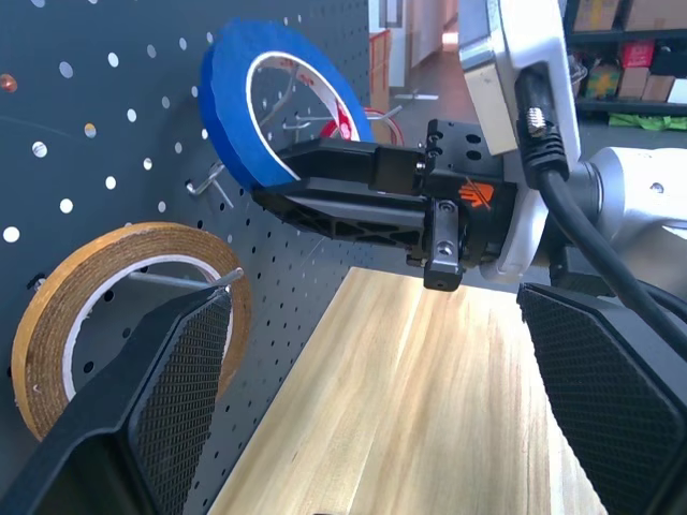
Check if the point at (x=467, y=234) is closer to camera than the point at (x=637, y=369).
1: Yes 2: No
2
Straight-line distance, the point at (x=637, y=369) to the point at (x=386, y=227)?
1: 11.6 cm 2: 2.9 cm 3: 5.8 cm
1
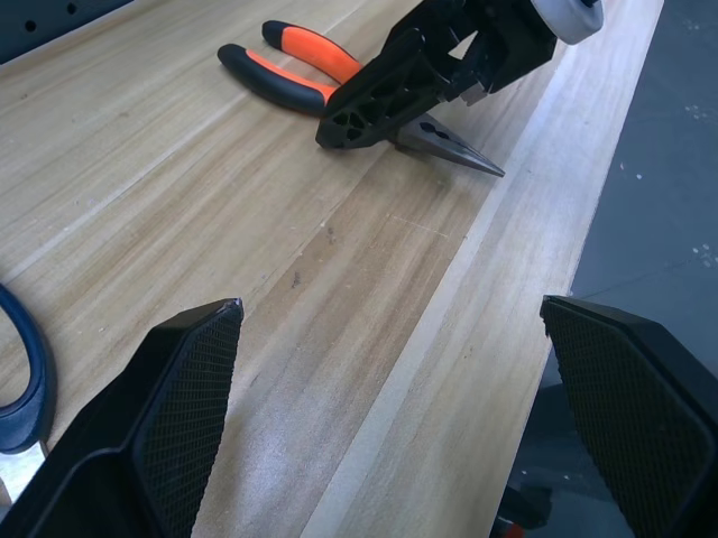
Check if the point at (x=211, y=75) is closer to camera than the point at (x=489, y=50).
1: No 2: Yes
1
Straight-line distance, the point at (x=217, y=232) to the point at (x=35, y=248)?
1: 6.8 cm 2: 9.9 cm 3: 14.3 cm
1
